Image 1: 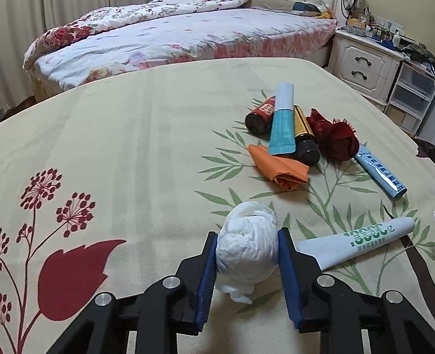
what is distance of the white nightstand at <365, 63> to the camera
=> Roughly 123.5 cm
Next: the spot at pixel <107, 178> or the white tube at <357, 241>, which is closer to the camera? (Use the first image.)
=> The white tube at <357, 241>
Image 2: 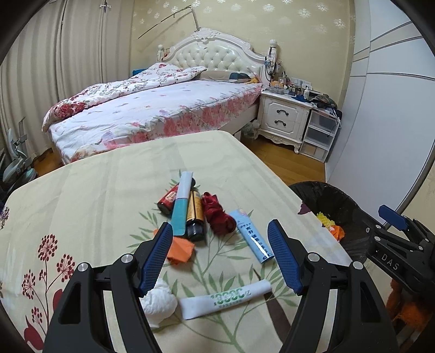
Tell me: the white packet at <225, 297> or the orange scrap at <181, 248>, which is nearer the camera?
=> The white packet
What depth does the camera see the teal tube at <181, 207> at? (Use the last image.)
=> Roughly 20.5 cm
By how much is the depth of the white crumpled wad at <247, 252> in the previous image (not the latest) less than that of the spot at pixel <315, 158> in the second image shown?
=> 148.9 cm
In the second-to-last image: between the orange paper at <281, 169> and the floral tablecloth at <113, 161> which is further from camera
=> The floral tablecloth
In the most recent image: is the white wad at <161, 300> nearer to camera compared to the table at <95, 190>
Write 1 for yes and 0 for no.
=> 1
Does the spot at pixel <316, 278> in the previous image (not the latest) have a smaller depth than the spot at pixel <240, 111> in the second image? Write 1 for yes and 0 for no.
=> 1
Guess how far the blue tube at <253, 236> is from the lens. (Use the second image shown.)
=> Roughly 19.2 cm
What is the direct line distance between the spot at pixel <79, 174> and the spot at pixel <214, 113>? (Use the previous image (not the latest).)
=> Roughly 15.5 cm
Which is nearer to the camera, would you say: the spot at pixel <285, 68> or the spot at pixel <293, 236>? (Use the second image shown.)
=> The spot at pixel <293, 236>
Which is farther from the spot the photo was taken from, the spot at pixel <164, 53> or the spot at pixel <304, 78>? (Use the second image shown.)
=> The spot at pixel <164, 53>
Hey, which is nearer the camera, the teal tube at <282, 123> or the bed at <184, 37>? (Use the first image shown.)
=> The teal tube
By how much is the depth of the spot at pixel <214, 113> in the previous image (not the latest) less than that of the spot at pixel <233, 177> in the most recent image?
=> 4.2 cm
